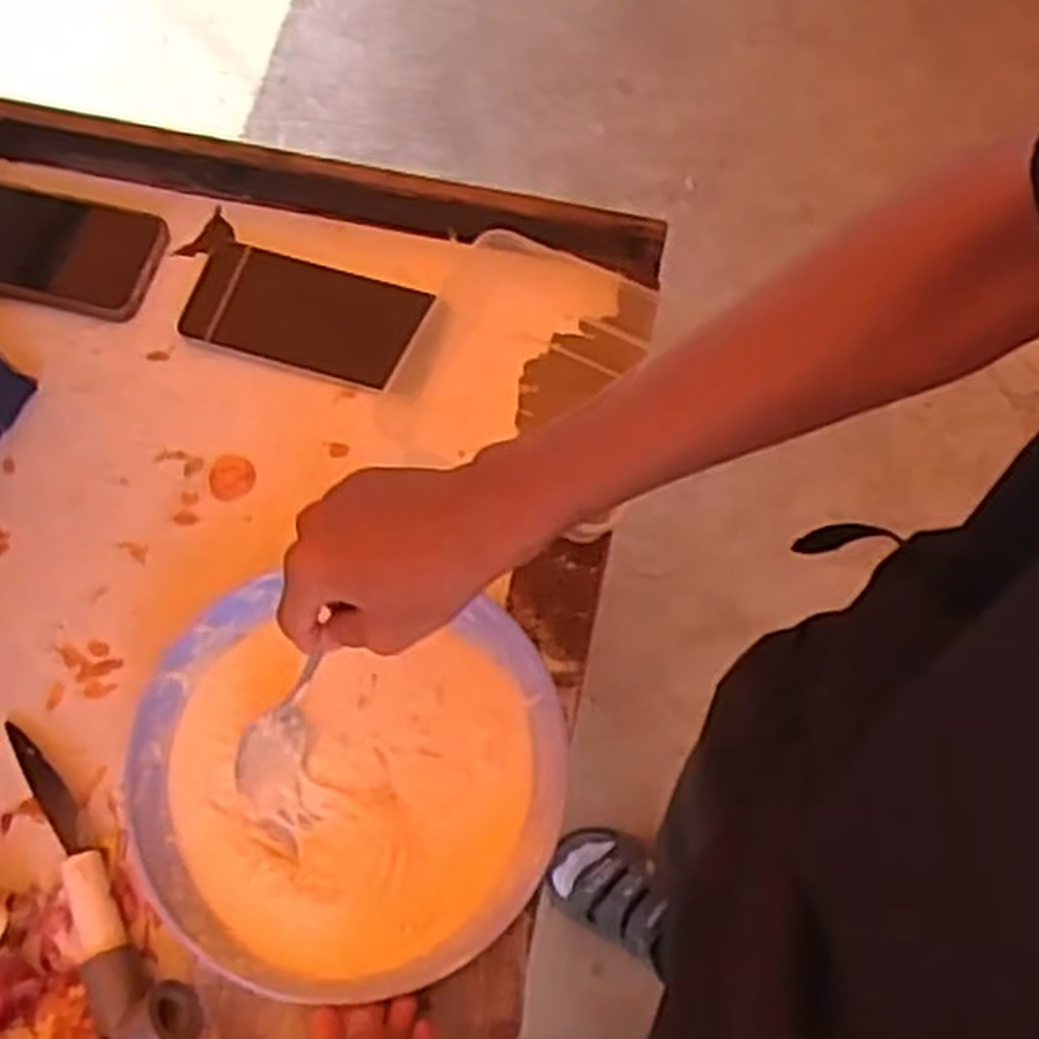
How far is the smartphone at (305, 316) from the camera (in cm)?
71.5
